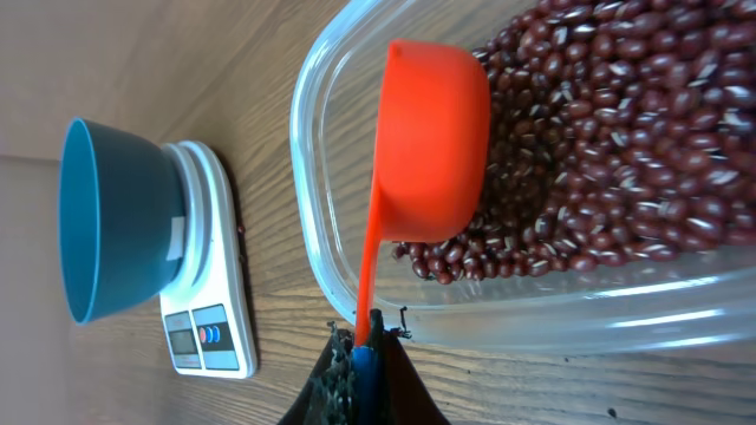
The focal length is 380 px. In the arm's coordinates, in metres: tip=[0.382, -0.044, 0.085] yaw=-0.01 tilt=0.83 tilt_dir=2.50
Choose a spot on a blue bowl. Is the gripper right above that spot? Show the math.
Blue bowl: pixel (122, 196)
Where the gripper would land: (520, 295)
Offset right in the picture ≈ -0.246 m
Offset up in the picture ≈ 0.049 m
Picture right, in the arm's axes = (cos(yaw), sin(yaw)) = (cos(-0.01), sin(-0.01)) = (1.000, -0.010)
Picture up, in the arm's axes = (-sin(yaw), cos(yaw)) = (0.010, 1.000)
Move = offset right * picture right + offset up * picture up = -0.246 * (1.000, -0.010) + 0.049 * (0.010, 1.000) = (-0.246, 0.051) m
Goal = tip + move = (0.382, -0.044) + (-0.246, 0.051) = (0.136, 0.007) m
Length of the move = sqrt((-0.246)^2 + 0.051^2) = 0.251 m
Lined up (within 0.02 m)? 0.251 >= 0.02, so no
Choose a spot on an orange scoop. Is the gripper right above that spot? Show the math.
Orange scoop: pixel (434, 110)
Where the gripper would land: (520, 295)
Offset right in the picture ≈ 0.004 m
Offset up in the picture ≈ 0.063 m
Picture right, in the arm's axes = (cos(yaw), sin(yaw)) = (cos(-0.01), sin(-0.01)) = (1.000, -0.010)
Picture up, in the arm's axes = (-sin(yaw), cos(yaw)) = (0.010, 1.000)
Move = offset right * picture right + offset up * picture up = 0.004 * (1.000, -0.010) + 0.063 * (0.010, 1.000) = (0.005, 0.063) m
Goal = tip + move = (0.382, -0.044) + (0.005, 0.063) = (0.387, 0.019) m
Length of the move = sqrt(0.005^2 + 0.063^2) = 0.063 m
Lined up (within 0.02 m)? 0.063 >= 0.02, so no
